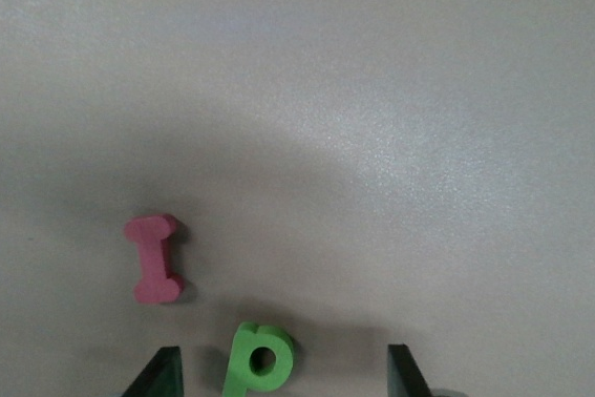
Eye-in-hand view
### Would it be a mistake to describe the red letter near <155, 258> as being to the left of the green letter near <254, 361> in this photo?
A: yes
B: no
B: no

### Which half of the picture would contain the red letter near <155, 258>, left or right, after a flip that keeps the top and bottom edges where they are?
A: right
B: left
A: right

